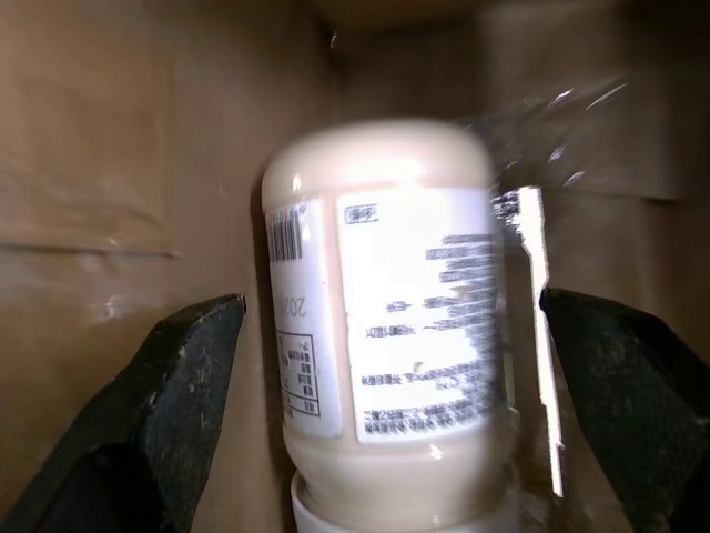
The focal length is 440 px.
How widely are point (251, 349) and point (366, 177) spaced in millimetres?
51

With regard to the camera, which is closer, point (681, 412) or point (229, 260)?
point (681, 412)

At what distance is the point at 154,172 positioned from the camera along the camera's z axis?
90mm

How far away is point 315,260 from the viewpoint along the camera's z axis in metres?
0.093

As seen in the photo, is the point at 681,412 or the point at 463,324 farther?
the point at 463,324

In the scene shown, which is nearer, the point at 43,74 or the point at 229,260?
the point at 43,74

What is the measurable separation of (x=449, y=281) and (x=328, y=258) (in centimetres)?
2.6

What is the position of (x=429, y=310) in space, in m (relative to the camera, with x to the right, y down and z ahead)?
(0.016, 0.009, 0.089)

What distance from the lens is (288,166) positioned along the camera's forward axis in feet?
0.323

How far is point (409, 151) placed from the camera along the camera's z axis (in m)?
0.091

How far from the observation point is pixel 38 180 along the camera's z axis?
7.4cm

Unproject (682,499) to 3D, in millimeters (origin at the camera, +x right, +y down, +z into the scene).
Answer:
(47, 33, 61)

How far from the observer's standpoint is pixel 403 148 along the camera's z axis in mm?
91

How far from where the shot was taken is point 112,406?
0.060m

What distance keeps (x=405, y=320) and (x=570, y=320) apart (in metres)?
0.034

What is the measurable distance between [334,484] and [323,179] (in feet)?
0.211

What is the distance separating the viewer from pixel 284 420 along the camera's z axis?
0.105 m

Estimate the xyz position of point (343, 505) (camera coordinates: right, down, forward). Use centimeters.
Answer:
(-0.1, 5.1, 9.2)

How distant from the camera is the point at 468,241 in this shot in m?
0.094

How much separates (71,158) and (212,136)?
3.3 centimetres
